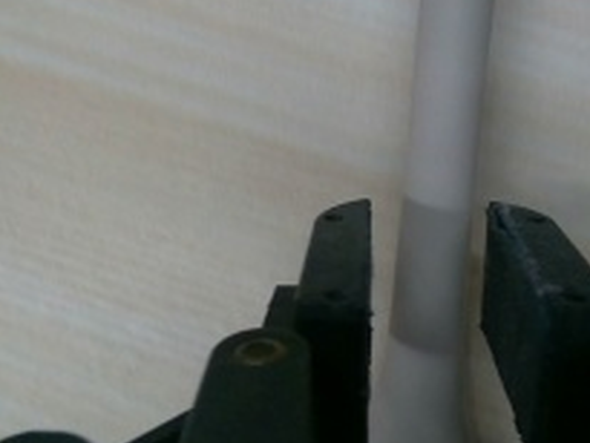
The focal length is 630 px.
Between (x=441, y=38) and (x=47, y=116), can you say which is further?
(x=47, y=116)

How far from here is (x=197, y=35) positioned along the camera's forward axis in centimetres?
13.9

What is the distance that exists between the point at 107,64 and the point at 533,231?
0.102 metres

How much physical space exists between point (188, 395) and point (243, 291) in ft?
0.083

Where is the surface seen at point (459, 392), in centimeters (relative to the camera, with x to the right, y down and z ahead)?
(2.7, 2.8, 10.2)

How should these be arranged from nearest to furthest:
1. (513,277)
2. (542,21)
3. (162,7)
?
1. (513,277)
2. (542,21)
3. (162,7)

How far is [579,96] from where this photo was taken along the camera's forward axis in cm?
11.8

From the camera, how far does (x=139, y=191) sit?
142 millimetres

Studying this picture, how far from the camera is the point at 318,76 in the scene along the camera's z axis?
13.2cm

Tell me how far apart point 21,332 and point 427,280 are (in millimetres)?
98

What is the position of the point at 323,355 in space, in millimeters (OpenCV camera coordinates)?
(4, 16, 74)

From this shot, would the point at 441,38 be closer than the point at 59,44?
Yes

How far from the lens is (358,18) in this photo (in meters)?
0.130

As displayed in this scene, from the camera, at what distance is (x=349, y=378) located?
7.4 centimetres

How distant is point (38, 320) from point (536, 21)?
0.125 meters

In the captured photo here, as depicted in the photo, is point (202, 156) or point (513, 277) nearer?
point (513, 277)

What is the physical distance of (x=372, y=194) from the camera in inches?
5.05

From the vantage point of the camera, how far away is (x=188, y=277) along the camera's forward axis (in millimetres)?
138

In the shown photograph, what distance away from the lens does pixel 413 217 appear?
96mm

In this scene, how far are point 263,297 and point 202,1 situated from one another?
2.57 inches

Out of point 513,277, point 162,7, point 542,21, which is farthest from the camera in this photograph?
point 162,7

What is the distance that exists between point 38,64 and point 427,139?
9.7 cm

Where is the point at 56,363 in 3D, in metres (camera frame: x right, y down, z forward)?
(-0.052, 0.031, 0.146)
